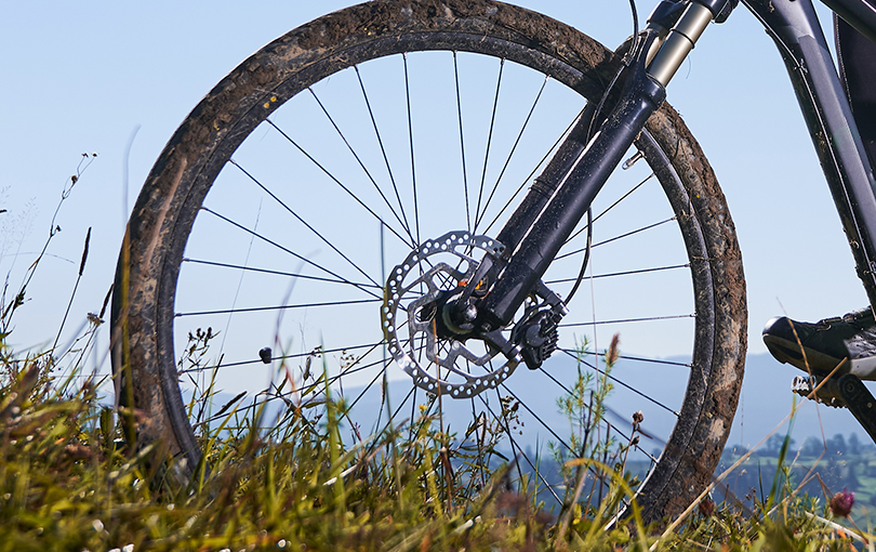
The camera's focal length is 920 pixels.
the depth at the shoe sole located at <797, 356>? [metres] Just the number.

1.226

